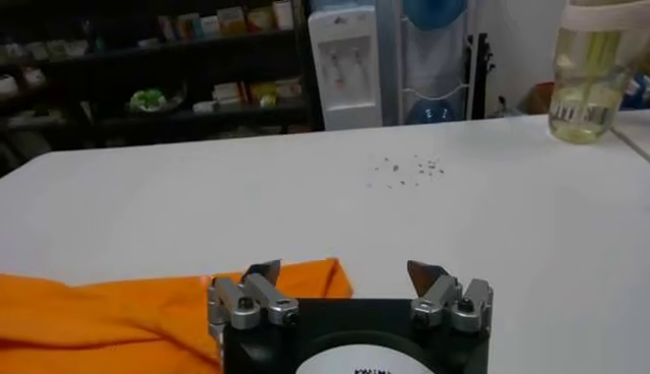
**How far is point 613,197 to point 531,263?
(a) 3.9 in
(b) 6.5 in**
b

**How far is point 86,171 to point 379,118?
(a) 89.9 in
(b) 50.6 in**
b

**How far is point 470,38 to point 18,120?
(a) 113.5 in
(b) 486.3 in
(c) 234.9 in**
a

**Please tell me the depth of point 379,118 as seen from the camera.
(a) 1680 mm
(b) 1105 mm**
a

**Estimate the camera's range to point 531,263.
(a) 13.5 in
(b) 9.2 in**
a

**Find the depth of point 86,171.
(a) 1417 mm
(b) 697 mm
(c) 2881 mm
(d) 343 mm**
b

